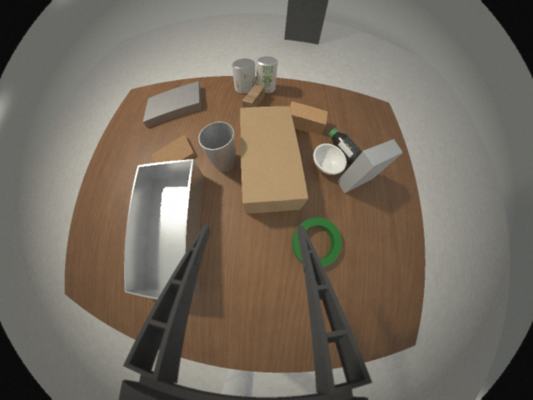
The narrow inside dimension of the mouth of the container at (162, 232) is 0.147 m.
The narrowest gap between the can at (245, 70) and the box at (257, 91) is 0.017 m.
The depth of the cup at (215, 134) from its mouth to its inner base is 0.109 m.
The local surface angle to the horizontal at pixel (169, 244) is 0 degrees.
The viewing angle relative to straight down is 19 degrees.
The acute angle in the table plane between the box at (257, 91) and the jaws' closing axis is 69 degrees.
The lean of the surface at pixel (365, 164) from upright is 0 degrees.
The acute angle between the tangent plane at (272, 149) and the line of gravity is 90 degrees.
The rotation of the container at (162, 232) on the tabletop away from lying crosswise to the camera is 87 degrees.
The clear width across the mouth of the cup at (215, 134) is 0.073 m.
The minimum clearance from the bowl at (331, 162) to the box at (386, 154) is 0.009 m.
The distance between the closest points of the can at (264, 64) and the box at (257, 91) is 0.012 m.
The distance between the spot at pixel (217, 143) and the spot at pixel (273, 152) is 0.149 m.
